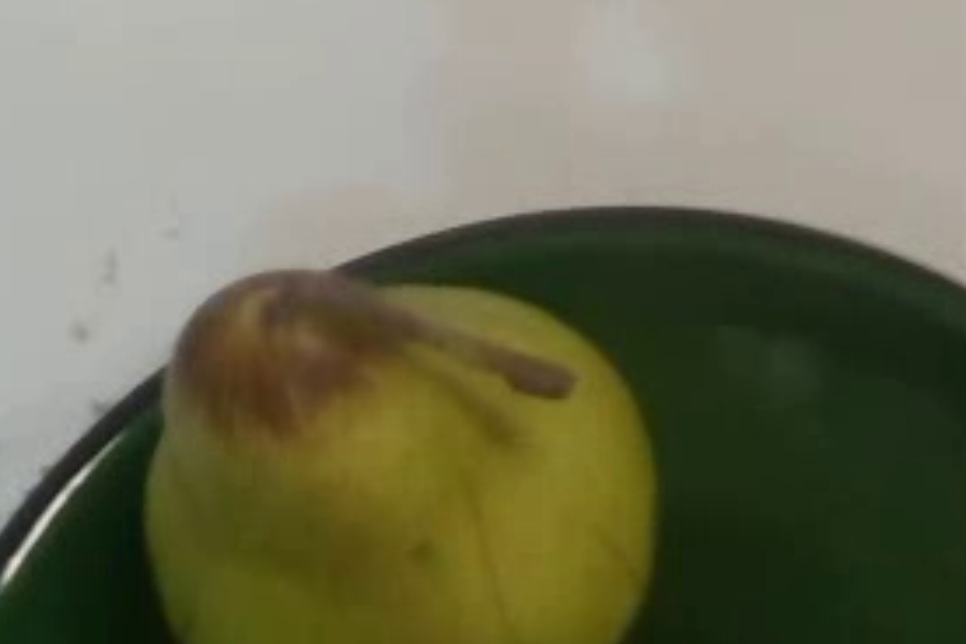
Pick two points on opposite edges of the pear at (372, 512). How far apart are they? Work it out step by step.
True span ~ 7.8 cm
Endpoints: (145, 490), (653, 541)
Span in pixels = sqrt((653 - 145)**2 + (541 - 490)**2) = 511 px
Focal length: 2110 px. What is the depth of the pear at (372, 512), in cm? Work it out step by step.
Distance = focal length * true span / span in pixels = 2110 * 7.8 / 511 = 32.2 cm
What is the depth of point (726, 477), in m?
0.381
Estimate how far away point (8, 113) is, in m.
0.419
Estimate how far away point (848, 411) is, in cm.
38.1
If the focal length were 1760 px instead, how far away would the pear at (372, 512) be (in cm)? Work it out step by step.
Distance = focal length * true span / span in pixels = 1760 * 7.8 / 511 = 26.9 cm
